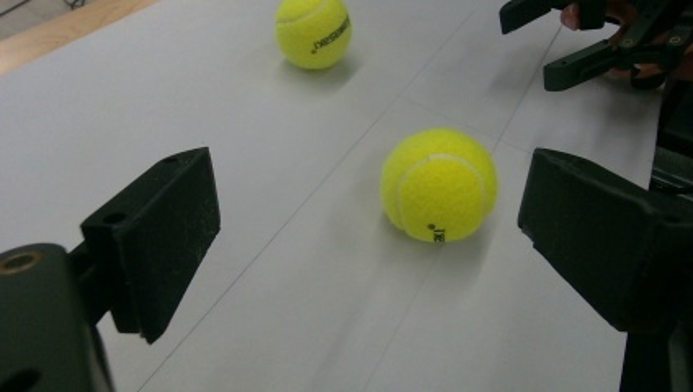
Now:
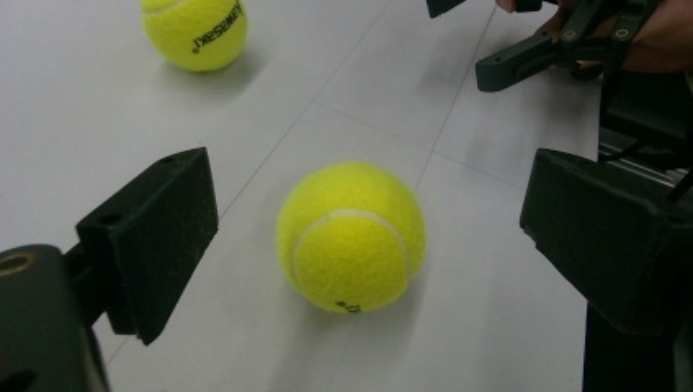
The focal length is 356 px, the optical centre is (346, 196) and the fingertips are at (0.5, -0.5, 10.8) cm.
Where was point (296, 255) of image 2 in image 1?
[402, 187]
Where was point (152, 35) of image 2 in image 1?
[282, 39]
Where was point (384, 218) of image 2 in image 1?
[470, 162]
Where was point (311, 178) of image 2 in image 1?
[412, 136]
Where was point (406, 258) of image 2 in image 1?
[484, 195]
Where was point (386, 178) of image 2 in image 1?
[470, 139]
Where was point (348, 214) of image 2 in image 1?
[443, 157]
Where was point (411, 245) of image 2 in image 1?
[487, 186]
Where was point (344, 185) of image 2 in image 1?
[439, 139]
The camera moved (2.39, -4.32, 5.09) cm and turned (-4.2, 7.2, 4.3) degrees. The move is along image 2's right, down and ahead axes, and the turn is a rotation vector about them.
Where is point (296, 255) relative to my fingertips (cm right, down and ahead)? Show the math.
Match in image 1: (402, 187)
Lens distortion: small
Without the rotation = (402, 187) rotated by (4.2, -7.2, -4.3) degrees = (355, 159)
Disparity in y = 159 - 255 = -96 px
Pixels from centre = 159 - 196 = -37 px
Depth = (focal length · move down - pixels from centre · move ahead) / disparity = (356 · (-4.32) - (-37) · 5.09) / (-96) = (-1537.92 - (-188.33)) / (-96) = -1349.59 / (-96) = 14.1 cm
Right of the camera = (x - centre x) · depth / focal length = (296 - 346) · 14.1 / 356 = -2.0 cm
Down from the camera = (y - centre y) · depth / focal length = (255 - 196) · 14.1 / 356 = 2.3 cm
Offset = (right, down, depth) - fingertips = (-2.0, 2.3, 14.1) - (0.5, -0.5, 10.8) = (-2.5, 2.8, 3.3) cm
Between the fingers? no
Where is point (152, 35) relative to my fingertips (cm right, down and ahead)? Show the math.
Match in image 1: (282, 39)
Lens distortion: small
Without the rotation = (282, 39) rotated by (4.2, -7.2, -4.3) degrees = (218, 8)
Disparity in x = 218 - 152 = 66 px
Pixels from centre = 218 - 346 = -128 px
Depth = (focal length · move right - pixels from centre · move ahead) / disparity = (356 · 2.39 - (-128) · 5.09) / 66 = (850.84 - (-651.52)) / 66 = 1502.36 / 66 = 22.8 cm
Right of the camera ≈ -12.6 cm
Down from the camera ≈ -10.4 cm
Offset = (right, down, depth) - fingertips = (-12.6, -10.4, 22.8) - (0.5, -0.5, 10.8) = (-13.1, -9.9, 12.0) cm
Between the fingers? no
